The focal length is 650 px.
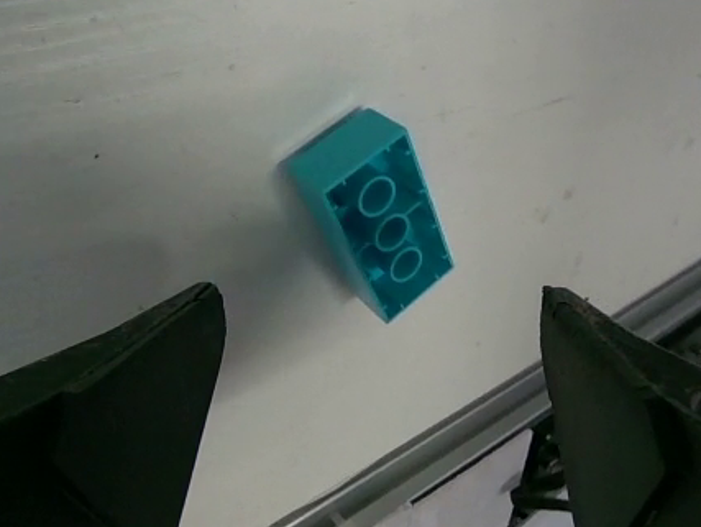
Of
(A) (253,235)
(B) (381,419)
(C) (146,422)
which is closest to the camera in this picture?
(C) (146,422)

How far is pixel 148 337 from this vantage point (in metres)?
0.112

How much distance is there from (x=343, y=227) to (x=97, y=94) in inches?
2.94

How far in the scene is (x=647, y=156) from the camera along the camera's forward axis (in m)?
0.312

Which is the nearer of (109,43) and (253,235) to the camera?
(109,43)

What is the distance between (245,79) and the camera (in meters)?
0.170

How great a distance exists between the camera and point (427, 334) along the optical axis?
276mm

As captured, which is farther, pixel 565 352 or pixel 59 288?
pixel 59 288

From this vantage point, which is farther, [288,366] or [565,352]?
[288,366]

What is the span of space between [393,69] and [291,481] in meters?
0.173

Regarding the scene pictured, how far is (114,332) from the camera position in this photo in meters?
0.114

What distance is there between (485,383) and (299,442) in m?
0.111

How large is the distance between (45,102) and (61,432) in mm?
89

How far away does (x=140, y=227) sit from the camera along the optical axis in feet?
0.575

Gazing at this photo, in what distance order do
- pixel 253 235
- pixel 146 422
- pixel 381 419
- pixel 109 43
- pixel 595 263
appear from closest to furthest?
pixel 146 422
pixel 109 43
pixel 253 235
pixel 381 419
pixel 595 263

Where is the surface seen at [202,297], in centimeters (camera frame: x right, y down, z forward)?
(-3.1, 0.7, 13.8)

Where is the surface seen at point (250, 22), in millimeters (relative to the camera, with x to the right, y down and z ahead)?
(-25, -61, 163)

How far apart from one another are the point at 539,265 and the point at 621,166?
0.063 m

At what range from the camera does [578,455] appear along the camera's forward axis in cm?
11.5

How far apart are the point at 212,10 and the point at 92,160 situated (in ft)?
0.152

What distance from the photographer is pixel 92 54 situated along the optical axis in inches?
5.77

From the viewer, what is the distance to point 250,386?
0.756 ft

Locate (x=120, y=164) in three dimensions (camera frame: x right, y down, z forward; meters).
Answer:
(-0.057, -0.025, 0.163)
